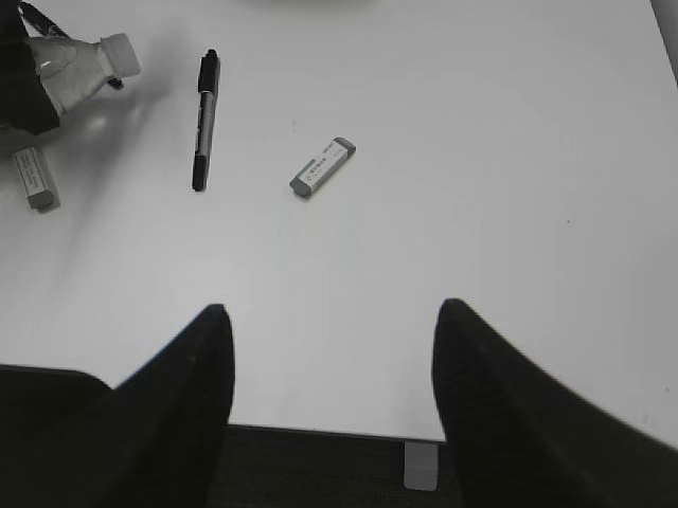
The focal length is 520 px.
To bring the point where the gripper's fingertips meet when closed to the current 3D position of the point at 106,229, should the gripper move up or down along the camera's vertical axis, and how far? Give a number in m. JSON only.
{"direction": "up", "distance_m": 0.029}

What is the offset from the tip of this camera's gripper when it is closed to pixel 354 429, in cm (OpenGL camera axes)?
(0.9, -9.1, -18.9)

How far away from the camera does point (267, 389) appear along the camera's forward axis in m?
0.32

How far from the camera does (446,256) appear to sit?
14.37 inches

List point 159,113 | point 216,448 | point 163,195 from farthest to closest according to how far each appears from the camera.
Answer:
point 159,113
point 163,195
point 216,448

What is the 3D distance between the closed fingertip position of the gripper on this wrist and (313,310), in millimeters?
225

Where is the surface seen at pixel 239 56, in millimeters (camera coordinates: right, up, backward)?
(-88, 155, -453)

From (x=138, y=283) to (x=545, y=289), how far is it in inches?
10.83

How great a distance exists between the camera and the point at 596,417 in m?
0.07

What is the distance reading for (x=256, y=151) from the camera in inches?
15.96

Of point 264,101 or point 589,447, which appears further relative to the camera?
point 264,101

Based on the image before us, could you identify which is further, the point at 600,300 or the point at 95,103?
the point at 95,103

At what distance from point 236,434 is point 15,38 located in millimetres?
281

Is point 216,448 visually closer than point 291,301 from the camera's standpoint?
Yes

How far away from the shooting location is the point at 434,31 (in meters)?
0.47

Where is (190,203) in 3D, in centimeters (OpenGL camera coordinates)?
(-11.1, 2.2, -38.2)

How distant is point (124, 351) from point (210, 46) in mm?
273

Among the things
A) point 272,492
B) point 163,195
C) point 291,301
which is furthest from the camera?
point 272,492

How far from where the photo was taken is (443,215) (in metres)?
0.38

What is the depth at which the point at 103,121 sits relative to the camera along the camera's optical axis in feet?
1.37

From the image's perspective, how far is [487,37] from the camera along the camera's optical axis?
47.0 centimetres

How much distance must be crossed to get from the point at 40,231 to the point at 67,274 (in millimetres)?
42

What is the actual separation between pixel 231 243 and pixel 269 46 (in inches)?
7.76

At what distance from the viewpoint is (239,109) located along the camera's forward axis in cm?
42.5

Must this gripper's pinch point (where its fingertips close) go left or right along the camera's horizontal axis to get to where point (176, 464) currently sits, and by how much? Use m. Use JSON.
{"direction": "left", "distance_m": 0.025}

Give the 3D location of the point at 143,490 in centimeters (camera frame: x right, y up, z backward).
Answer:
(-2.6, -3.3, -6.8)
